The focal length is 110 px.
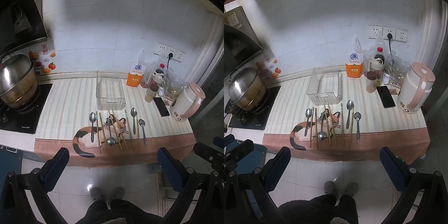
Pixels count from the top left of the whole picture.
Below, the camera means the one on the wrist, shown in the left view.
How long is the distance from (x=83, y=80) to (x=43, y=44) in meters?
0.413

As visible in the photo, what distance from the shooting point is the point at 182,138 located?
0.542 m

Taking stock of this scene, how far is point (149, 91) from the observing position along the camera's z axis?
2.042 ft

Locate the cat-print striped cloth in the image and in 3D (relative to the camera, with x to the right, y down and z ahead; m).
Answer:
(64, 110), at (-0.275, -0.012, 0.568)

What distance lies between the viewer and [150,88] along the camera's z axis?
1.994ft

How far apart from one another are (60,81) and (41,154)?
52.6cm

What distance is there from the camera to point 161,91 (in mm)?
725

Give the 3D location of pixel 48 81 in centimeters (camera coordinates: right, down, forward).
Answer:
(-50.2, -24.9, 70.3)

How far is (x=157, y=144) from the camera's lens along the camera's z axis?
0.510 m

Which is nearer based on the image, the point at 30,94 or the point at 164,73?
the point at 30,94

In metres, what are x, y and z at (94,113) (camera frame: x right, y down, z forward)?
(-0.094, 0.009, 0.573)

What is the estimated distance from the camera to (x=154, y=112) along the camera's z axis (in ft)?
2.085

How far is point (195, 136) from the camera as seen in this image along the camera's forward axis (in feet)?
2.157

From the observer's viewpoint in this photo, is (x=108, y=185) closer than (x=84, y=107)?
No

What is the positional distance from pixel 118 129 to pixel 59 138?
1.002 ft

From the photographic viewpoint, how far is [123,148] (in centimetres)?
48.2

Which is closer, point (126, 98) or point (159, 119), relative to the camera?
point (159, 119)

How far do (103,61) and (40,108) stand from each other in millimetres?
519
